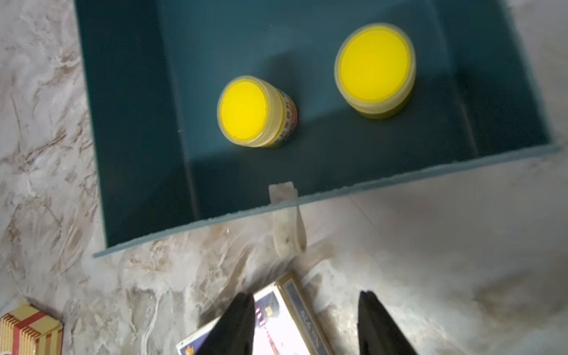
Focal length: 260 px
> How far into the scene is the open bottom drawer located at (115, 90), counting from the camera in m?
Maybe 0.157 meters.
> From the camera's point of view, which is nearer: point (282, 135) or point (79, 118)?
Should be point (282, 135).
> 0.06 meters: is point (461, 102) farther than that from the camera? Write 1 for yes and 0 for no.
1
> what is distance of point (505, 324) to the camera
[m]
The depth is 0.112 meters.
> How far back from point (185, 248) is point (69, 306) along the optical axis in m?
I'd say 0.068 meters.
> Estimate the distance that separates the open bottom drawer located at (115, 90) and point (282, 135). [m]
It comes to 0.102 meters.
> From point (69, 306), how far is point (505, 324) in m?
~0.342 meters
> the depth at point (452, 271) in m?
Close to 0.121 meters.
